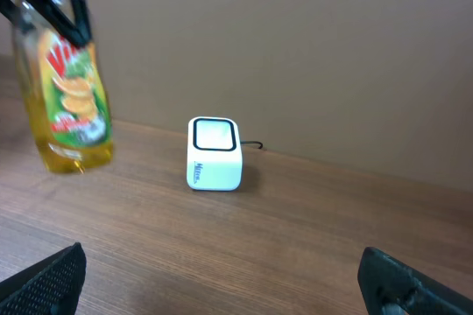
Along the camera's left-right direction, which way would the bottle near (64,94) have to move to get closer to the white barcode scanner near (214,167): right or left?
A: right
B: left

A

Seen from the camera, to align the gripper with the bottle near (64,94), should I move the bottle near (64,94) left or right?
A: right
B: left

A

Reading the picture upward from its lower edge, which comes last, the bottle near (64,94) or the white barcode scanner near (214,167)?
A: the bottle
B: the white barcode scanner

A

